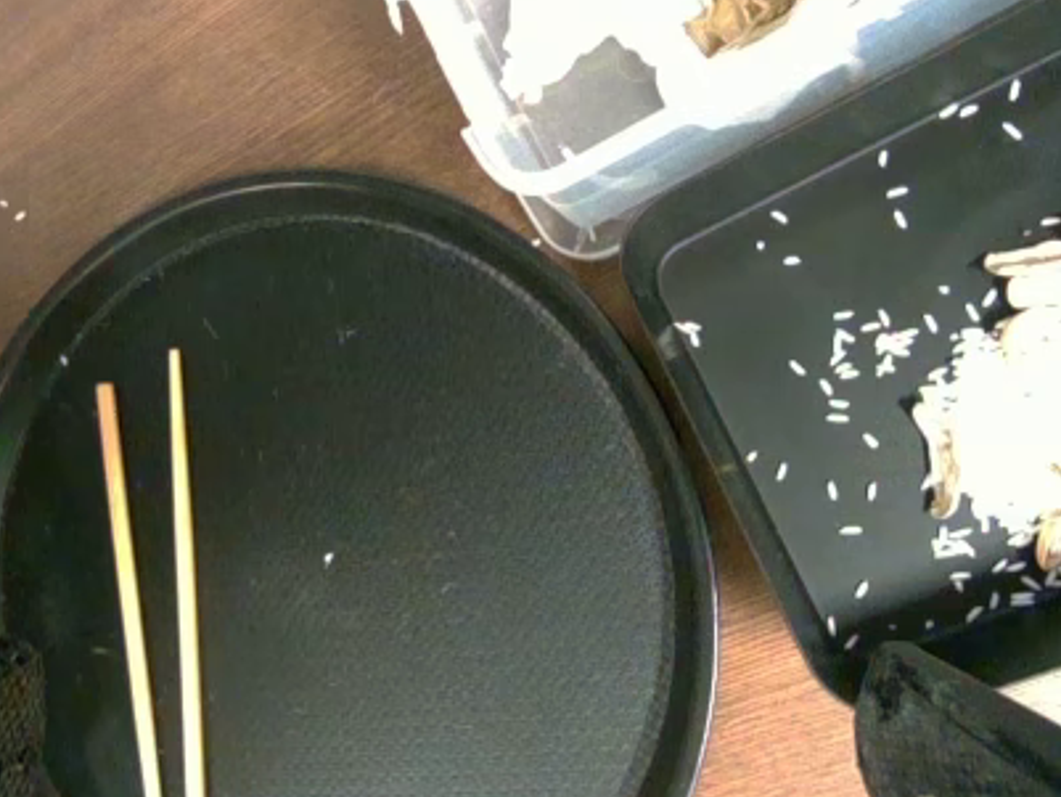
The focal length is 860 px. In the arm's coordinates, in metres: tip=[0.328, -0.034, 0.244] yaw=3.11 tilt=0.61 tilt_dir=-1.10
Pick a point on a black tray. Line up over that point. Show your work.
Black tray: pixel (461, 612)
Going straight down, the gripper lands at: (651, 519)
Error right in the image ≈ -0.076 m
Error up in the image ≈ -0.040 m
Image right, in the arm's axes = (cos(yaw), sin(yaw)) = (cos(3.11), sin(3.11)) = (-1.000, 0.032)
Image up, in the arm's axes = (-sin(yaw), cos(yaw)) = (-0.032, -1.000)
Move = error right × image right + error up × image up = -0.076 × (-1.000, 0.032) + (-0.040) × (-0.032, -1.000) = (0.077, 0.038) m
Goal = tip + move = (0.328, -0.034) + (0.077, 0.038) = (0.405, 0.004) m
Length of the move = √(0.077² + 0.038²) = 0.086 m
Already lined up (within 0.02 m)? 0.086 ≥ 0.02, so no
